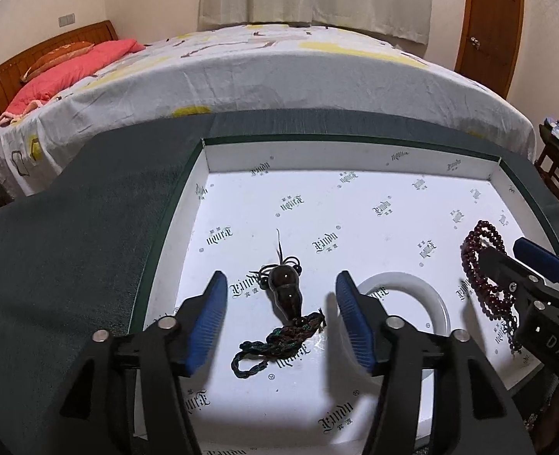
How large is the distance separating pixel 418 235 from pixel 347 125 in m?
0.205

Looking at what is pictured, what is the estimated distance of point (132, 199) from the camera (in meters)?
0.186

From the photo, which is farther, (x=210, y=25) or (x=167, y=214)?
(x=210, y=25)

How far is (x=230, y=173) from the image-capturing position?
20.1 centimetres

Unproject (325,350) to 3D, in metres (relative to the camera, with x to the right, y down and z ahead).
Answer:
(0.024, 0.064, 0.111)

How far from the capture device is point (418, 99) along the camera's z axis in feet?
1.055

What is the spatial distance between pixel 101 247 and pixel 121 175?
0.099m

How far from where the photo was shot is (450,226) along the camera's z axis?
0.160 meters

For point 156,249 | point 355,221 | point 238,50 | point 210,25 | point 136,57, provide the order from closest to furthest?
point 156,249 → point 355,221 → point 238,50 → point 136,57 → point 210,25

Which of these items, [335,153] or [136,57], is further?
[136,57]

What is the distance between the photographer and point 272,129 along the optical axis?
292 millimetres

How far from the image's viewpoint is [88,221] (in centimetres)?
17.0

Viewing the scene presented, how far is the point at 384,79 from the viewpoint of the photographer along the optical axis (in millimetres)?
312

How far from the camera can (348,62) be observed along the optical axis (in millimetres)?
305

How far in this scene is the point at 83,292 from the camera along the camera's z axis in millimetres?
126

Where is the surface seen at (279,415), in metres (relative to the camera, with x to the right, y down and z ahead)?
(-0.001, 0.091, 0.089)

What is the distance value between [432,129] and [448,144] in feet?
0.154

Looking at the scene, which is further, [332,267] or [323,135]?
[323,135]

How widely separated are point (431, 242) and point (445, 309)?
0.191ft

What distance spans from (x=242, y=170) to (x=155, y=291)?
12.9 centimetres

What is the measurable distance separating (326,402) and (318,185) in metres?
0.155

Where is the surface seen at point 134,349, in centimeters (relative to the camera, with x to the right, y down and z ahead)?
(-5.1, 4.4, 6.4)

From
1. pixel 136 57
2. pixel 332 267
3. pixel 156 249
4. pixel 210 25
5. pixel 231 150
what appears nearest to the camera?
pixel 156 249
